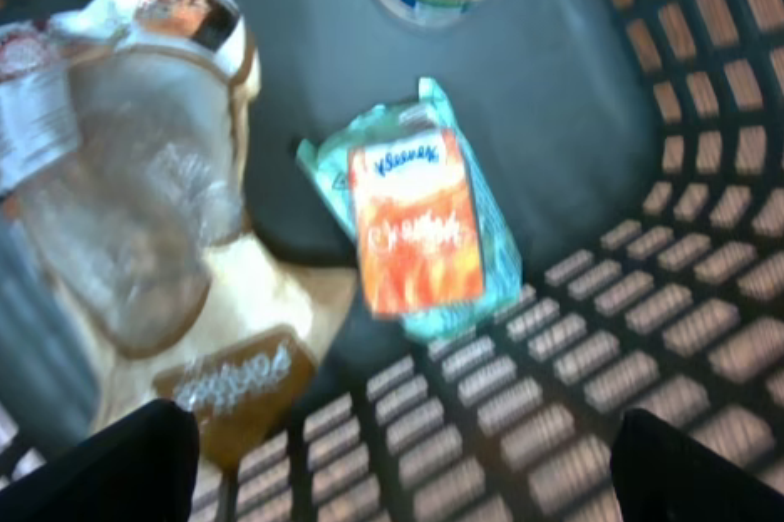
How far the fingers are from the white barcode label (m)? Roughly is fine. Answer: Distance from the fingertips to the white barcode label: 0.21 m.
